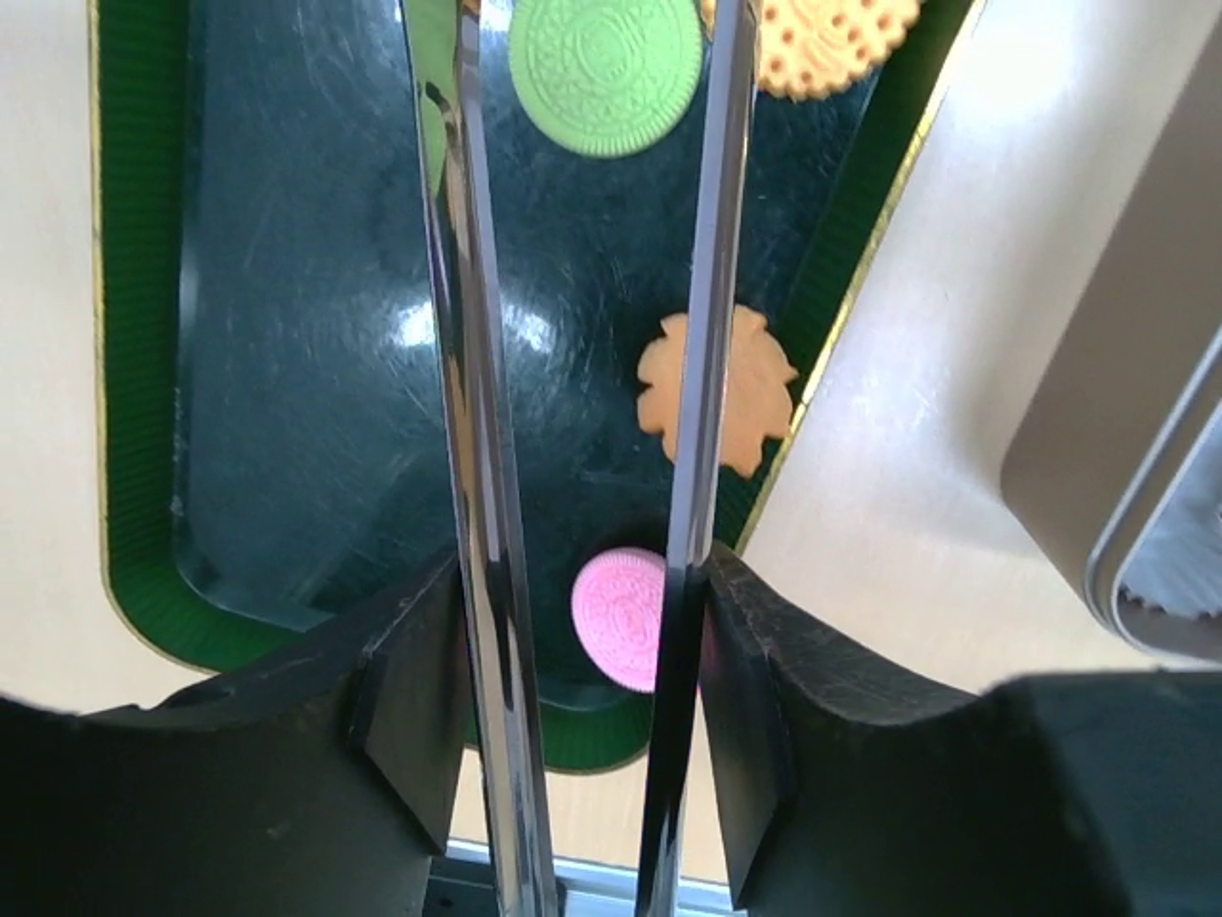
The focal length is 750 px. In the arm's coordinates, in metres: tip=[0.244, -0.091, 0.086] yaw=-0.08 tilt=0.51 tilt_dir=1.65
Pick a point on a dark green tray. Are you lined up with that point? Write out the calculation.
Dark green tray: at (142, 37)
Where the gripper would land: (616, 434)
Error right in the image ≈ -0.108 m
Error up in the image ≈ 0.101 m
Image right, in the arm's axes = (cos(yaw), sin(yaw)) = (cos(-0.08), sin(-0.08)) = (0.997, -0.080)
Image up, in the arm's axes = (-sin(yaw), cos(yaw)) = (0.080, 0.997)
Move = error right × image right + error up × image up = -0.108 × (0.997, -0.080) + 0.101 × (0.080, 0.997) = (-0.100, 0.109) m
New position = tip + move = (0.244, -0.091) + (-0.100, 0.109) = (0.144, 0.018) m
Distance to move = √((-0.100)² + 0.109²) = 0.148 m
Lined up (within 0.02 m)? 0.148 ≥ 0.02, so no
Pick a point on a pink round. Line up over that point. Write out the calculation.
Pink round: at (617, 591)
Where the gripper would land: (616, 434)
Error right in the image ≈ 0.002 m
Error up in the image ≈ -0.045 m
Image right, in the arm's axes = (cos(yaw), sin(yaw)) = (cos(-0.08), sin(-0.08)) = (0.997, -0.080)
Image up, in the arm's axes = (-sin(yaw), cos(yaw)) = (0.080, 0.997)
Move = error right × image right + error up × image up = 0.002 × (0.997, -0.080) + (-0.045) × (0.080, 0.997) = (-0.002, -0.045) m
New position = tip + move = (0.244, -0.091) + (-0.002, -0.045) = (0.242, -0.136) m
Distance to move = √((-0.002)² + (-0.045)²) = 0.045 m
Lined up before the move (within 0.02 m)? 0.045 ≥ 0.02, so no
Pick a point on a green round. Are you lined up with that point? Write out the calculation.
Green round: at (604, 71)
Where the gripper would land: (616, 434)
Error right in the image ≈ 0.000 m
Error up in the image ≈ 0.091 m
Image right, in the arm's axes = (cos(yaw), sin(yaw)) = (cos(-0.08), sin(-0.08)) = (0.997, -0.080)
Image up, in the arm's axes = (-sin(yaw), cos(yaw)) = (0.080, 0.997)
Move = error right × image right + error up × image up = 0.000 × (0.997, -0.080) + 0.091 × (0.080, 0.997) = (0.007, 0.091) m
New position = tip + move = (0.244, -0.091) + (0.007, 0.091) = (0.251, 0.000) m
Distance to move = √(0.007² + 0.091²) = 0.091 m
Lined up (within 0.02 m)? 0.091 ≥ 0.02, so no
